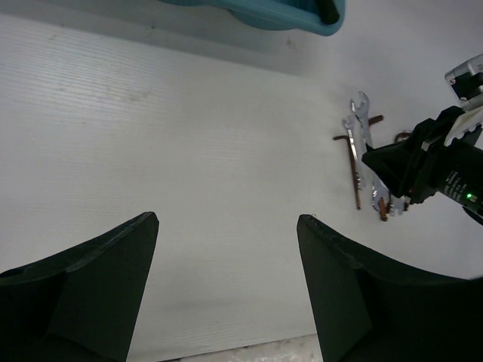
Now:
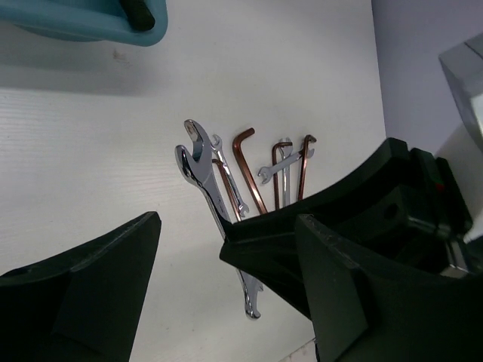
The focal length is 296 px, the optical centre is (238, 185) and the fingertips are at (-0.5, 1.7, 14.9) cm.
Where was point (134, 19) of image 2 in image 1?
[326, 15]
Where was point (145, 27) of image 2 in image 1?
[331, 22]
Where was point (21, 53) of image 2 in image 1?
[230, 35]
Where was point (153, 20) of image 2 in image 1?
[338, 17]
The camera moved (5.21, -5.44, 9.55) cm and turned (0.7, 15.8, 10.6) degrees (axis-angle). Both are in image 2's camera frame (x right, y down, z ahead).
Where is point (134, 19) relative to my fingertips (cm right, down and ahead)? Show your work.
Same point in image 1: (326, 15)
Lens distortion: small
Corrected for the turn = (326, 15) rotated by (-0.7, -15.8, -10.6) degrees = (211, 19)
Parallax in x = 211 - 134 = 77 px
Pixels from centre = 211 - 238 = -27 px
Depth = (focal length * move right - pixels from centre * move ahead) / parallax = (296 * 5.21 - (-27) * 9.55) / 77 = (1542.16 - (-257.85)) / 77 = 1800.01 / 77 = 23.4 cm
Right of the camera: about -8.3 cm
Down from the camera: about -13.4 cm
From the fingertips = (right, down, depth) - fingertips = (-8.3, -13.4, 23.4) - (-0.5, 1.7, 14.9) = (-7.8, -15.1, 8.5) cm
Between the fingers? no
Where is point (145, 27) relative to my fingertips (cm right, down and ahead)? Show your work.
Same point in image 1: (331, 22)
Lens distortion: small
Corrected for the turn = (331, 22) rotated by (-0.7, -15.8, -10.6) degrees = (217, 26)
Parallax in x = 217 - 145 = 72 px
Pixels from centre = 217 - 238 = -21 px
Depth = (focal length * move right - pixels from centre * move ahead) / parallax = (296 * 5.21 - (-21) * 9.55) / 72 = (1542.16 - (-200.55)) / 72 = 1742.71 / 72 = 24.2 cm
Right of the camera: about -7.7 cm
Down from the camera: about -13.1 cm
From the fingertips = (right, down, depth) - fingertips = (-7.7, -13.1, 24.2) - (-0.5, 1.7, 14.9) = (-7.2, -14.8, 9.3) cm
Between the fingers? no
